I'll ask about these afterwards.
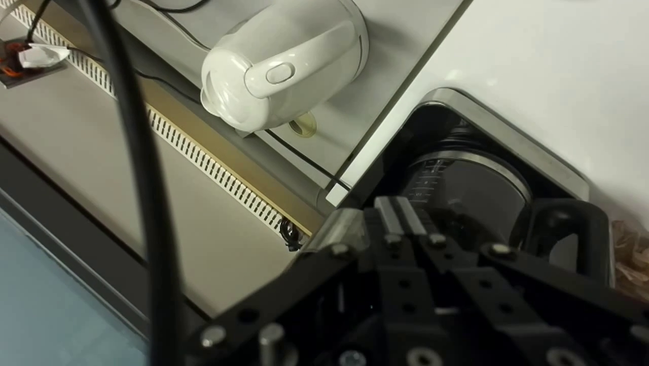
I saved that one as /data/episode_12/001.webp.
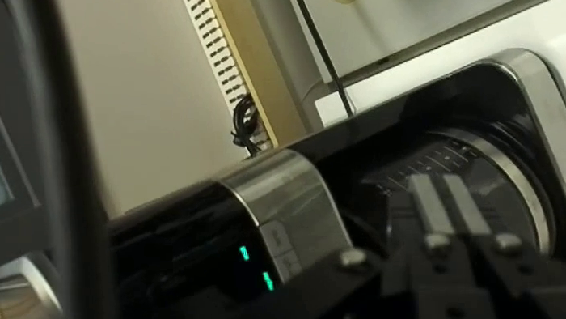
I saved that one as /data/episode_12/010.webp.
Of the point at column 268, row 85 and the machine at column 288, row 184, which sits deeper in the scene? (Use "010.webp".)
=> the point at column 268, row 85
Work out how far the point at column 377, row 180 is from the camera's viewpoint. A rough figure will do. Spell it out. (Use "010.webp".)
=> thirty-six centimetres
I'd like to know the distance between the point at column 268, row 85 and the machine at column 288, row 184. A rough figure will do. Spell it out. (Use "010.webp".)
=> forty-five centimetres
